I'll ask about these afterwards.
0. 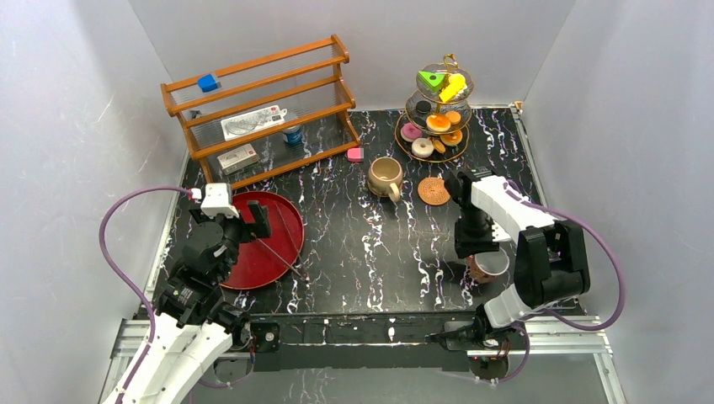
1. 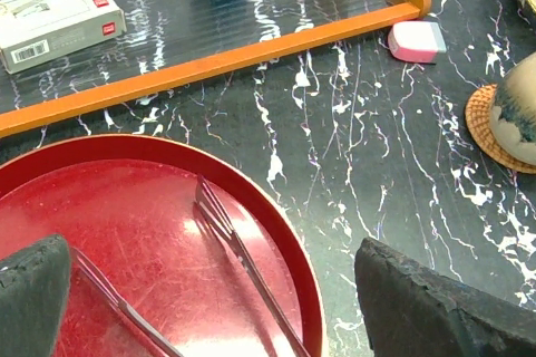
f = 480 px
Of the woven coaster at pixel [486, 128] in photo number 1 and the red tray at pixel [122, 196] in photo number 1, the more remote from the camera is the woven coaster.
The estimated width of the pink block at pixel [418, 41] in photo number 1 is 5.8 cm.
